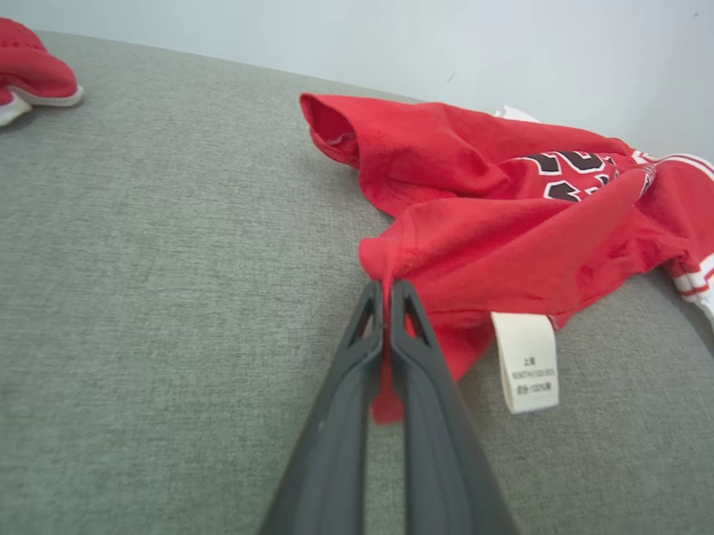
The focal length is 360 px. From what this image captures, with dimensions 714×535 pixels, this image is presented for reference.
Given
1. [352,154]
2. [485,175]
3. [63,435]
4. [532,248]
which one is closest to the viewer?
[63,435]

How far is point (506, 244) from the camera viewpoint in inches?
5.71

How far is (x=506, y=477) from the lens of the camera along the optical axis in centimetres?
13.4

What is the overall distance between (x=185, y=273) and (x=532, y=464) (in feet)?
0.55

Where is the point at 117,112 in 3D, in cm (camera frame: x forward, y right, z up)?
(22.9, -14.8, 9.6)

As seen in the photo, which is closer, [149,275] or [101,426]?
[101,426]

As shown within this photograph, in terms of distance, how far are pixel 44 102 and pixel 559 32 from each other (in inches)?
25.84

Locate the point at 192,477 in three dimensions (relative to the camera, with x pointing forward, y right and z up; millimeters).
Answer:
(113, -53, -68)

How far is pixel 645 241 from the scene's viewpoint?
223mm

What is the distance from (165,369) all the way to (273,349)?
0.127 ft

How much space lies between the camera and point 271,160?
8.82 inches

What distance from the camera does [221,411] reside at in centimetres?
12.7

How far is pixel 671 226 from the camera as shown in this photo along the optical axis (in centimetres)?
24.5

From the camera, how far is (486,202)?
0.518ft

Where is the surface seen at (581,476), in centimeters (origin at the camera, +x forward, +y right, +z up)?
(14.0, 9.5, -8.9)

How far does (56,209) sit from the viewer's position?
0.540 feet

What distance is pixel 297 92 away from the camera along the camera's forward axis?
1.055ft

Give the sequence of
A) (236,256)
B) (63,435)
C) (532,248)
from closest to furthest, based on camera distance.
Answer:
(63,435), (532,248), (236,256)

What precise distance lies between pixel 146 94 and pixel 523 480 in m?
0.32

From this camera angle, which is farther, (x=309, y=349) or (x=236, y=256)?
(x=236, y=256)

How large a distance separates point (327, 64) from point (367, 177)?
43.3 centimetres

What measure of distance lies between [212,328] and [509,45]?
62.4 centimetres
